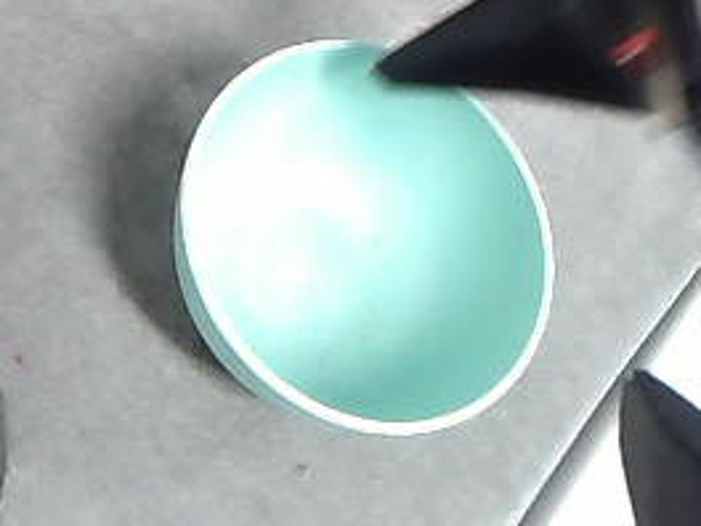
Query: What's the z-distance of the empty mint-green bowl at (365, 235) from the camera (inches)? No need to be exact. Format: JSON
Result: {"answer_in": 16}
